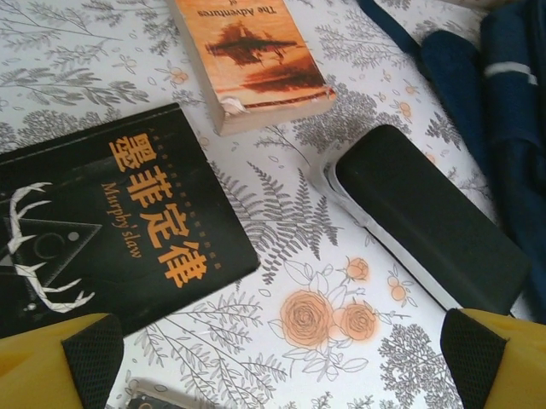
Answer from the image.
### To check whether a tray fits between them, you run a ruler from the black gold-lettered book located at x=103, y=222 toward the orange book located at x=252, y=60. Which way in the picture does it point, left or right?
right

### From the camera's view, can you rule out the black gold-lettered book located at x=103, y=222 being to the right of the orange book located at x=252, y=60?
yes

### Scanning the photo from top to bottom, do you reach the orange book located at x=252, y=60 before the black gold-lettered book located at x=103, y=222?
yes

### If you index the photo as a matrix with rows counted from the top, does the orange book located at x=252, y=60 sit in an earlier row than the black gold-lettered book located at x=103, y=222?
yes

